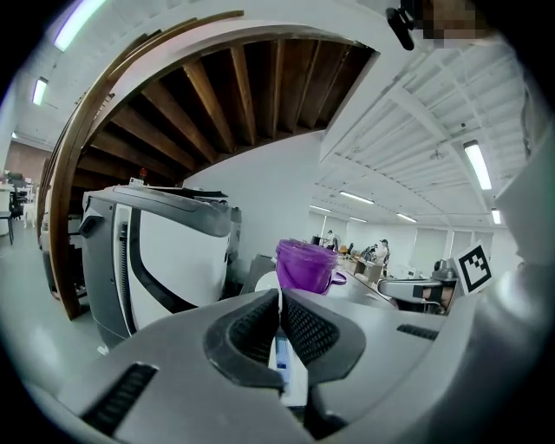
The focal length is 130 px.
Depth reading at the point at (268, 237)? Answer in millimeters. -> around 1644 millimeters
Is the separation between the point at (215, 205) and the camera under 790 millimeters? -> yes
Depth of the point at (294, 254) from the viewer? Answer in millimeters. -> around 286 millimeters
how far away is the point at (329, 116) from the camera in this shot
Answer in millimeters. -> around 1383 millimeters
